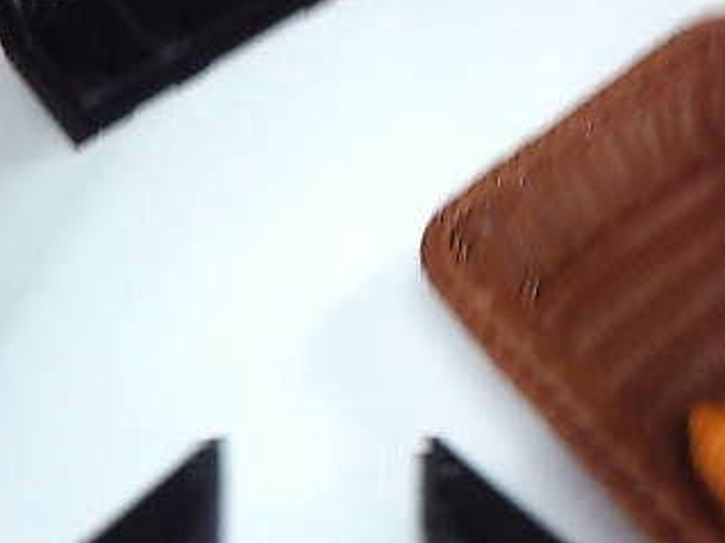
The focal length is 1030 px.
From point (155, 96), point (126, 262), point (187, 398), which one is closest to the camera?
point (187, 398)

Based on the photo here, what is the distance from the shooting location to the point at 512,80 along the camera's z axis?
578mm

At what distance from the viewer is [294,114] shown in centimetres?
60.8

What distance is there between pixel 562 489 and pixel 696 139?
0.182m

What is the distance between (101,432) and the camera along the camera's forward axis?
1.730ft

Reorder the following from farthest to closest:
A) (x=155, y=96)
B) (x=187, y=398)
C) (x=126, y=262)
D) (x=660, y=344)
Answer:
(x=155, y=96) > (x=126, y=262) > (x=187, y=398) > (x=660, y=344)

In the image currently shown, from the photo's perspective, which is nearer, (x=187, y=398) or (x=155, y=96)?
(x=187, y=398)

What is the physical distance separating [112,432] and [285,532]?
4.44 inches

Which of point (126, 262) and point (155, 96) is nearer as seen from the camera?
point (126, 262)

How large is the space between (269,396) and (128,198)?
169mm

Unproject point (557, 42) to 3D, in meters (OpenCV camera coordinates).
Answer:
(0.110, -0.129, 0.584)

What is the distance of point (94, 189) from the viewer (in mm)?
619

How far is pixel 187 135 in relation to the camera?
622 millimetres

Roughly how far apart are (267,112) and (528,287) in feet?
0.685

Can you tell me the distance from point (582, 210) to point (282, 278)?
160 mm

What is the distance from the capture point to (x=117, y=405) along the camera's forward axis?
0.533 m

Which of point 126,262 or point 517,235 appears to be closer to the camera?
point 517,235

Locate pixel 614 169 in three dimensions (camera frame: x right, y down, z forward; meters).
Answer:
(0.118, -0.048, 0.491)

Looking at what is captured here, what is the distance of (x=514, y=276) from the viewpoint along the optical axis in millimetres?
488

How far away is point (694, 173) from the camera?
19.94 inches

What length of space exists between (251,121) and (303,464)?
22.3 cm

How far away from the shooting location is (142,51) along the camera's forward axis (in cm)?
64.3

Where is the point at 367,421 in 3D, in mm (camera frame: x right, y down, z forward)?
(2, 72, 493)
